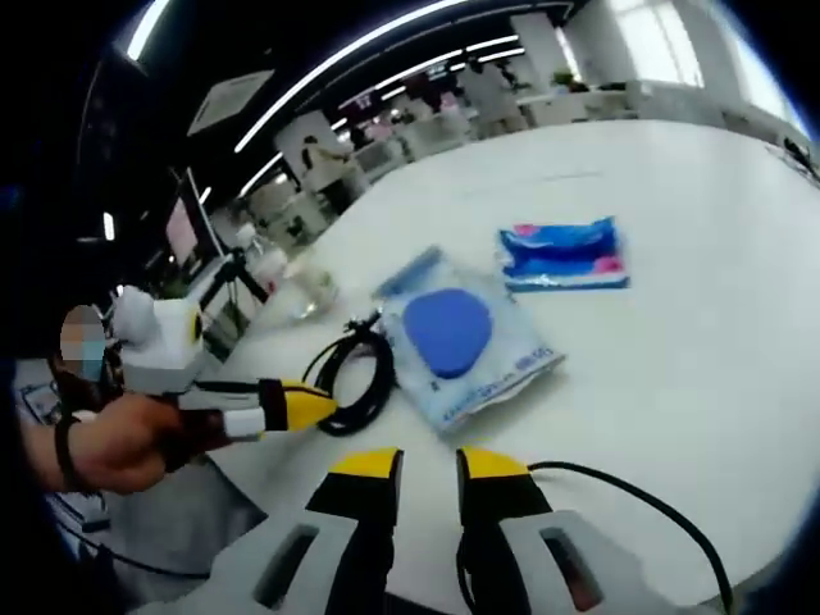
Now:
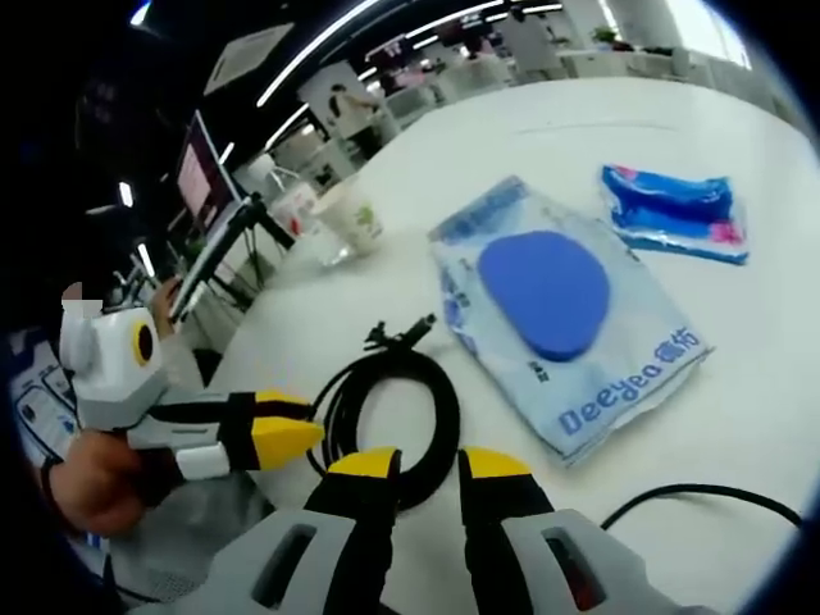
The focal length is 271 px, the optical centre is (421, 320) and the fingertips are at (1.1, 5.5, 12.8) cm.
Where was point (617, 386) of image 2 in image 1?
[483, 389]
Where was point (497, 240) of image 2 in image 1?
[418, 297]
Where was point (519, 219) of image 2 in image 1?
[435, 280]
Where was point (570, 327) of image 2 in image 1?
[458, 355]
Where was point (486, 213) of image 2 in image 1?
[411, 277]
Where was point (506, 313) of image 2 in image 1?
[418, 349]
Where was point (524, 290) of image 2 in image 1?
[430, 332]
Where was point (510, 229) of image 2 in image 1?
[428, 288]
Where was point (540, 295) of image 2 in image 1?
[439, 335]
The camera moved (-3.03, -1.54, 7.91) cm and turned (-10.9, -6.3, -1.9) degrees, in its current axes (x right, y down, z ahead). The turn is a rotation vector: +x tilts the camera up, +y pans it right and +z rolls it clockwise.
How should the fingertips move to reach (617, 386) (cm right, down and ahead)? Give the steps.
In image 1: (483, 389)
Lens distortion: too large to triangulate
Estimated depth: about 9.8 cm
Right of the camera: about 9.0 cm
Down from the camera: about 3.0 cm
From the fingertips = (right, down, depth) - fingertips = (9.0, 3.0, 9.8) - (1.1, 5.5, 12.8) = (7.9, -2.5, -3.0) cm
Between the fingers? no
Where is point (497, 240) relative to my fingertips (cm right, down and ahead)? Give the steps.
In image 1: (418, 297)
Lens distortion: too large to triangulate
Estimated depth: about 20.1 cm
Right of the camera: about 6.0 cm
Down from the camera: about -6.3 cm
From the fingertips = (right, down, depth) - fingertips = (6.0, -6.3, 20.1) - (1.1, 5.5, 12.8) = (4.9, -11.8, 7.3) cm
Between the fingers? no
